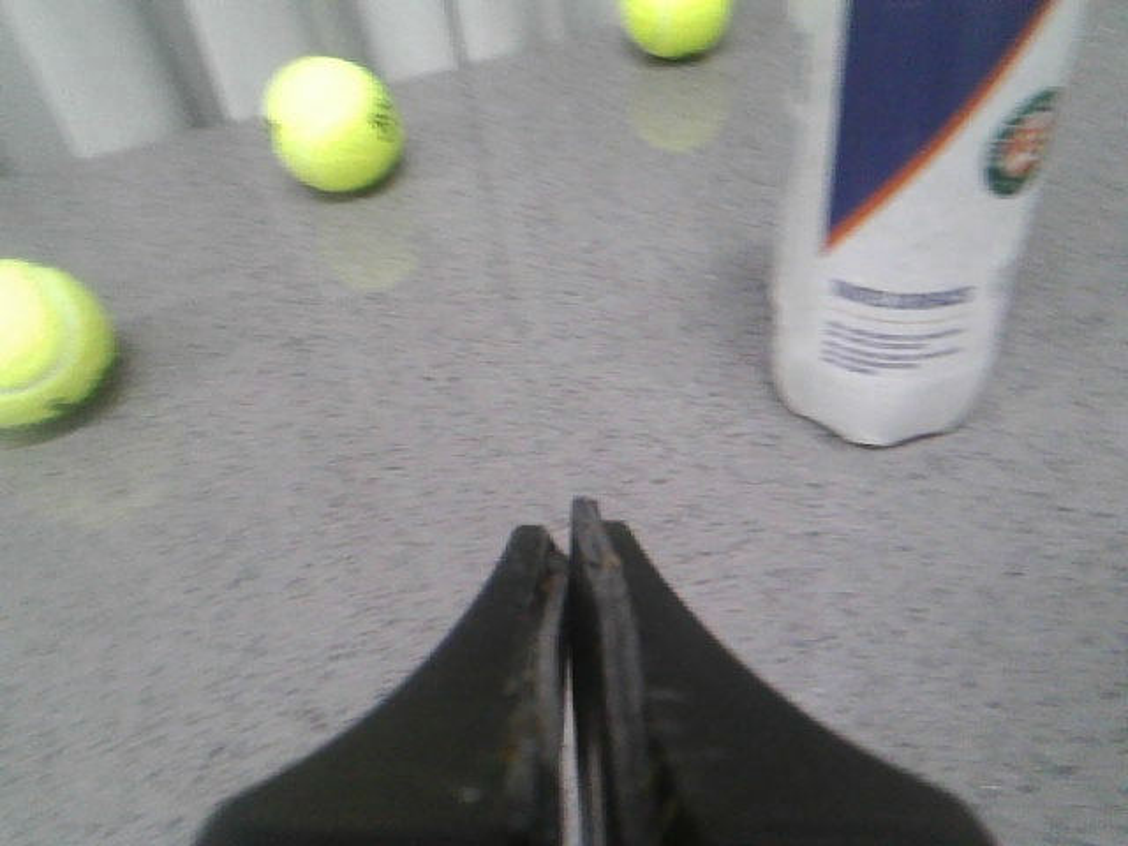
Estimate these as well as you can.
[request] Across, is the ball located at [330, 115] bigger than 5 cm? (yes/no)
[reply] yes
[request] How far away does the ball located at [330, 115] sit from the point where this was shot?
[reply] about 451 mm
